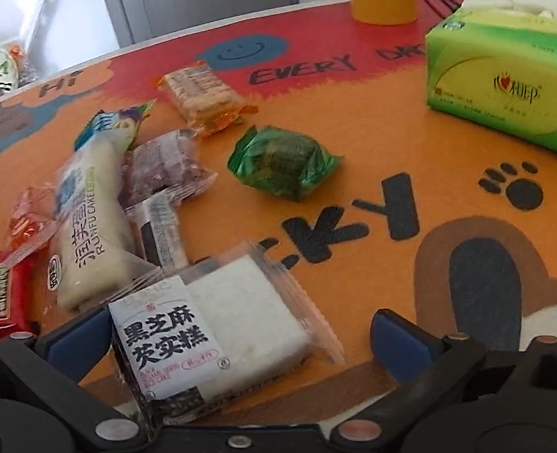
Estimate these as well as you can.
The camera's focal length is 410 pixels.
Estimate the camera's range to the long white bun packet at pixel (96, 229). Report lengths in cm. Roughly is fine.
It's about 17 cm away.
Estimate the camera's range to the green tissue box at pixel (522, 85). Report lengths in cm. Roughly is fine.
It's about 21 cm away.
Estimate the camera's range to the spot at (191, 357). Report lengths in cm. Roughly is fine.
It's about 11 cm away.
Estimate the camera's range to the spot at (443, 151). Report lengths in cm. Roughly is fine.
It's about 24 cm away.
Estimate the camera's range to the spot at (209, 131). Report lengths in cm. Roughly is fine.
It's about 27 cm away.
